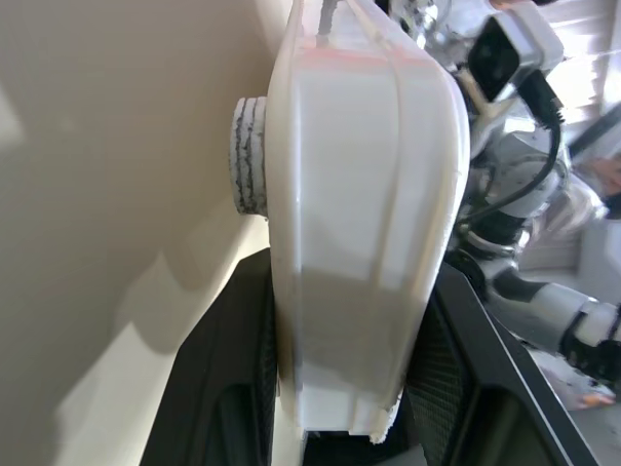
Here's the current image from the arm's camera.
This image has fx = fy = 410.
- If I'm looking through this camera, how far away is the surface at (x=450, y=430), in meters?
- 0.062 meters
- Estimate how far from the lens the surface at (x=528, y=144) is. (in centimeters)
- 30.1 centimeters
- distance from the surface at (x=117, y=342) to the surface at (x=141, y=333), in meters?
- 0.007 meters
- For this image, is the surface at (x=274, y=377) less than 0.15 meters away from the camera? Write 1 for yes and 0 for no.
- 1
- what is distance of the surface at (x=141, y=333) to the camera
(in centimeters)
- 9.2 centimeters
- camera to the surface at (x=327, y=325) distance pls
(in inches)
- 2.6 inches
